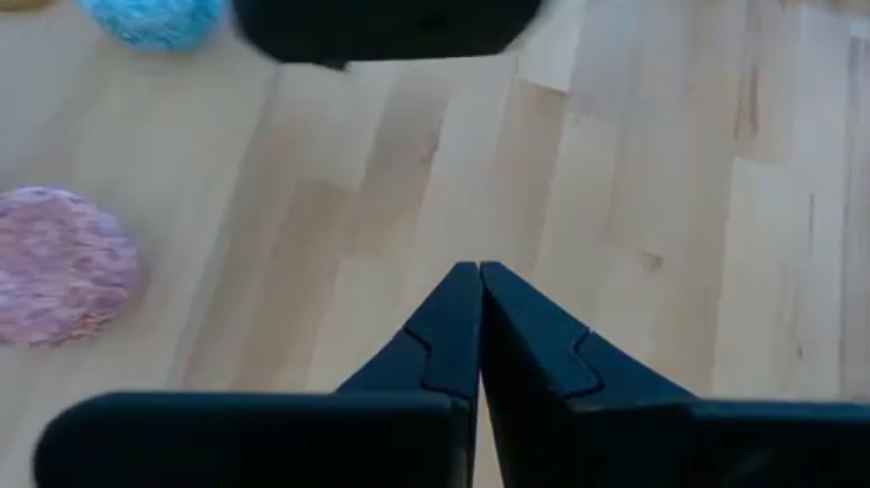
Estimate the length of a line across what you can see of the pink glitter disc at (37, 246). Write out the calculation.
Actual span ~ 6.0 cm
Edges: (37, 187), (37, 345)
Apparent span = 345 - 187 = 158 px
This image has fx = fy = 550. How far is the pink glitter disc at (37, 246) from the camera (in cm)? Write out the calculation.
Distance = focal length * actual span / apparent span = 550 * 6.0 / 158 = 20.9 cm
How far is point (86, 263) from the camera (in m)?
0.202
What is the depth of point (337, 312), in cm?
38.2
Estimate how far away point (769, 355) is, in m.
0.396
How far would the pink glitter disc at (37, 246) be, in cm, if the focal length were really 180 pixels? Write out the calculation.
Distance = focal length * actual span / apparent span = 180 * 6.0 / 158 = 6.8 cm
